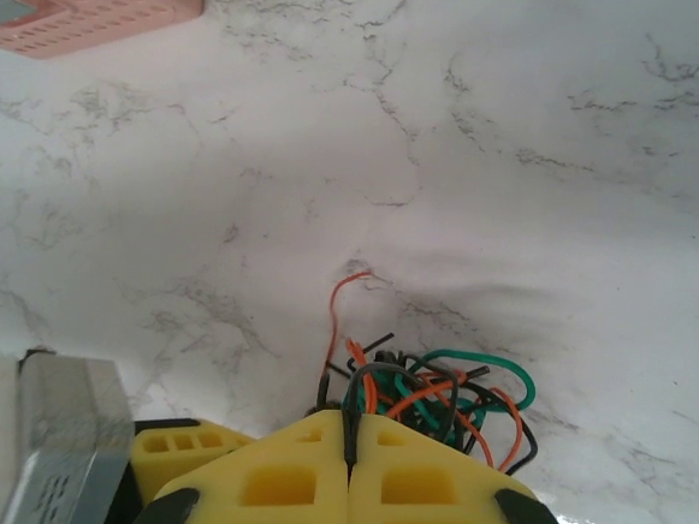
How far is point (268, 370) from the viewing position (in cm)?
26.7

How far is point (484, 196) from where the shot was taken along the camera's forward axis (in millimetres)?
209

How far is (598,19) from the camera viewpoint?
7.36 inches

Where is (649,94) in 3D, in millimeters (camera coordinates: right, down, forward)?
(113, -64, 178)

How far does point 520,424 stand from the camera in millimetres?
194

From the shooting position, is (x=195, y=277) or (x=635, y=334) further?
(x=195, y=277)

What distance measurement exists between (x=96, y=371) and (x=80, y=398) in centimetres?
1.5

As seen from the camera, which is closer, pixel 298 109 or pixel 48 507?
pixel 48 507

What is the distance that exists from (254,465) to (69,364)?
9.3 centimetres

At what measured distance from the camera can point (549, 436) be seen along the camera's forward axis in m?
0.195

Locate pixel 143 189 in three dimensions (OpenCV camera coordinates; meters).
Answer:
(-0.141, -0.050, 0.322)

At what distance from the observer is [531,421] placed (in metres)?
0.198

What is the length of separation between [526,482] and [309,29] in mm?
246

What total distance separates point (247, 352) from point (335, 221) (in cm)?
9.4

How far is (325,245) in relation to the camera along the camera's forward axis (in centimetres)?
24.9

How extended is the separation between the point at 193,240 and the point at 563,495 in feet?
0.783

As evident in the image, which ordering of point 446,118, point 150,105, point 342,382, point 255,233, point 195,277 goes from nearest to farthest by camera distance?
point 446,118 → point 342,382 → point 255,233 → point 195,277 → point 150,105

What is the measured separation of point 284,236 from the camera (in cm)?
26.2

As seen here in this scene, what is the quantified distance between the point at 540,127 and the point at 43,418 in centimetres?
19.8

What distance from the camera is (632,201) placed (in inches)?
7.12

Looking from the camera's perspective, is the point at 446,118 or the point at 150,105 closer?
the point at 446,118

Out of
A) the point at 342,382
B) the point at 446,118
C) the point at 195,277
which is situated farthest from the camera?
the point at 195,277

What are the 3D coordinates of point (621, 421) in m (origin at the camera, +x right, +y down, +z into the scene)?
(0.104, 0.061, 0.182)
